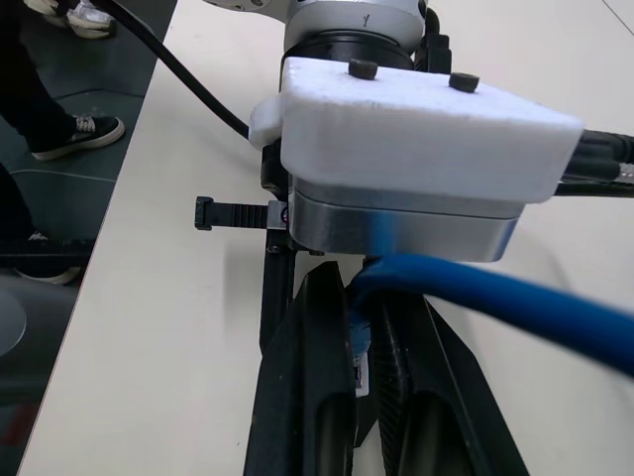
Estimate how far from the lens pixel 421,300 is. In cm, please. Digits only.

7.6

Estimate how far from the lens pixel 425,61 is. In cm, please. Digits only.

13.7

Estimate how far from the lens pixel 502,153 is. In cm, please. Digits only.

6.5

